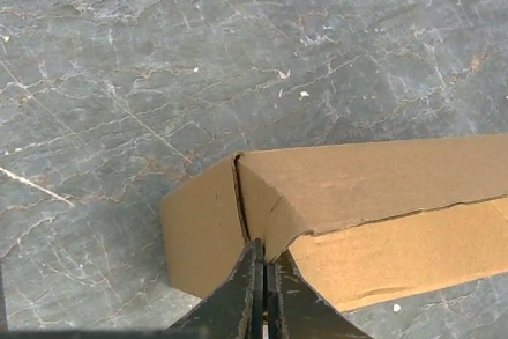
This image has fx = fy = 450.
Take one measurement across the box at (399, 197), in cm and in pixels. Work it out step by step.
True span ≈ 6.8 cm
Opposite edges: (395, 141), (406, 295)
Span in the image = √((406 − 395)² + (295 − 141)²) = 154 px
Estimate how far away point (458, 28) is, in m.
0.50
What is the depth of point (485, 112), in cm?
49.1
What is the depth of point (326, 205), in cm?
13.0
